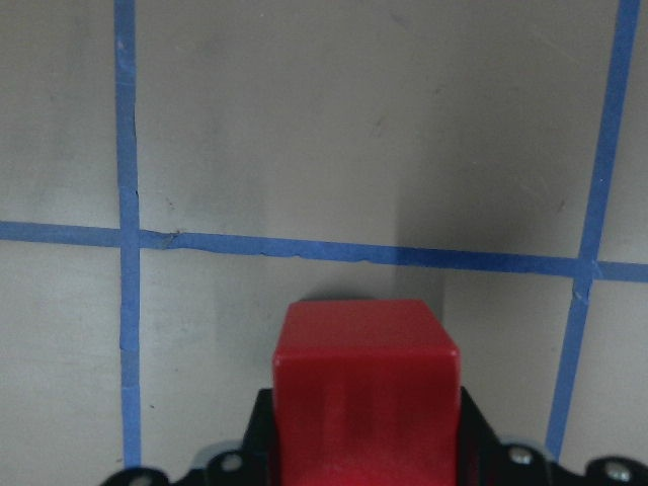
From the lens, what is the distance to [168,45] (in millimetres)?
225

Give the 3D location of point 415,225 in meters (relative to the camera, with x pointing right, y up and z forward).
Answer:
(0.046, 0.009, 0.241)

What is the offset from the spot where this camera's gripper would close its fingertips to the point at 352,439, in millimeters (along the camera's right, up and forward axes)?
(-3, -4, -12)

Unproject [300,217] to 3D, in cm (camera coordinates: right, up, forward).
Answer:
(-1.3, 1.3, 24.1)

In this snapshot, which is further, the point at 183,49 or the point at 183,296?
the point at 183,296

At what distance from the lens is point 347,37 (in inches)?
8.83

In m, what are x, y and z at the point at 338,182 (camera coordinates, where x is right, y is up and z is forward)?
(0.006, 0.030, 0.237)

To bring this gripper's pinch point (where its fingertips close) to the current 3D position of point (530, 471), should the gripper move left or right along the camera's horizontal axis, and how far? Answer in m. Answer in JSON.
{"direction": "right", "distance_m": 0.033}

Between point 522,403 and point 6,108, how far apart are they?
1.017 feet

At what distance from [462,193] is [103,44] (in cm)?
18.9

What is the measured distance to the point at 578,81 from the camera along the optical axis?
0.227 meters

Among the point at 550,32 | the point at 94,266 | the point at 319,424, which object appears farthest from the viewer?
the point at 94,266

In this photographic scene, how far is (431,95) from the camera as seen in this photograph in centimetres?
22.9

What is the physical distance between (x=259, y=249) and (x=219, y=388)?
0.082 m

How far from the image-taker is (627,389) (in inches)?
10.17

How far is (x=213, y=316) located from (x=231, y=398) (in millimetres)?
48

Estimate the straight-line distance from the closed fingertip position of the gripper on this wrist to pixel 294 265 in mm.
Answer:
101

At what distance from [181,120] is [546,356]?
0.227 m

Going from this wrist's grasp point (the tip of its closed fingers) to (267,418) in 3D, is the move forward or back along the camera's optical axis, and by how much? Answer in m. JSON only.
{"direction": "back", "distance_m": 0.025}

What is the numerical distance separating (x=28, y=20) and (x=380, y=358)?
0.226 metres

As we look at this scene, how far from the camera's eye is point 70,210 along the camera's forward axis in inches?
9.49

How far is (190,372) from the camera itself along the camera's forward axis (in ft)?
0.847

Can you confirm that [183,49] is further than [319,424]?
Yes

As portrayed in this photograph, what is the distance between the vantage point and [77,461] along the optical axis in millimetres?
270

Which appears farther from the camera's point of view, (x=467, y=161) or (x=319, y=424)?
(x=467, y=161)

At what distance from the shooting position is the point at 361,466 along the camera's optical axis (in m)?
0.148

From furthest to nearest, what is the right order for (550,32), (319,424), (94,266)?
(94,266), (550,32), (319,424)
